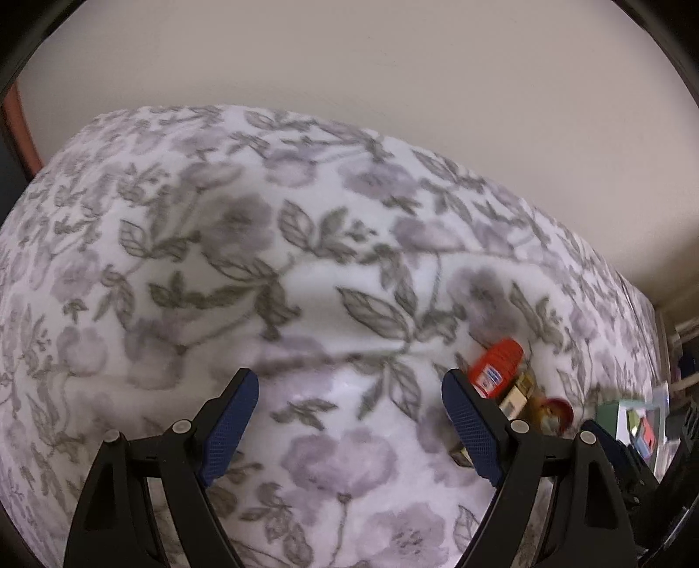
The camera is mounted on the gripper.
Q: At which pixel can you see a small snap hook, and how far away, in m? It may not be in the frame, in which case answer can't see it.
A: can't see it
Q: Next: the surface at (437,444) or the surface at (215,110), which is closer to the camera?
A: The surface at (437,444), it seems.
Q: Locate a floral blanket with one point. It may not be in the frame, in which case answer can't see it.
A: (306,280)
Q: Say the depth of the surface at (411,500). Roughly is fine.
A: Roughly 0.13 meters from the viewpoint.
